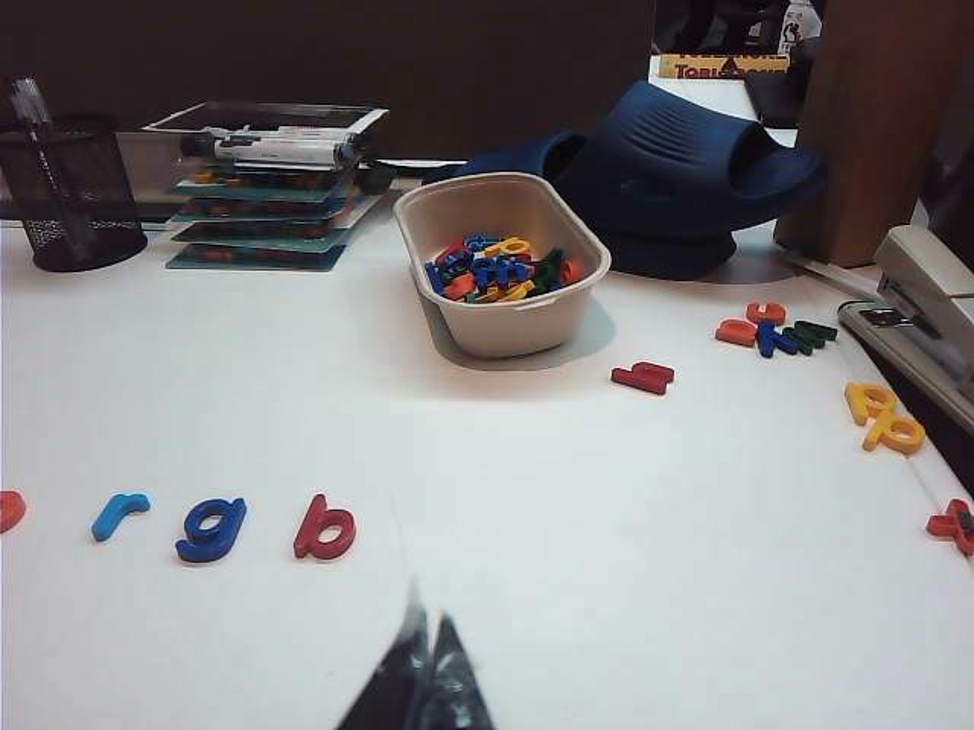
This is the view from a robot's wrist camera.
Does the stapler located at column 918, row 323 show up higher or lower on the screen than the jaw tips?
Higher
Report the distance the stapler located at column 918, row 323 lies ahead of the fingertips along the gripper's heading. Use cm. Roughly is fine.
31cm
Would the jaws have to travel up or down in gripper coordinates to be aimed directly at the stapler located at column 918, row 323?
Down
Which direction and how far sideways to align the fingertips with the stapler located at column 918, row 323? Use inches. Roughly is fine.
Right: 10in
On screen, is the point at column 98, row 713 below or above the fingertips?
Below
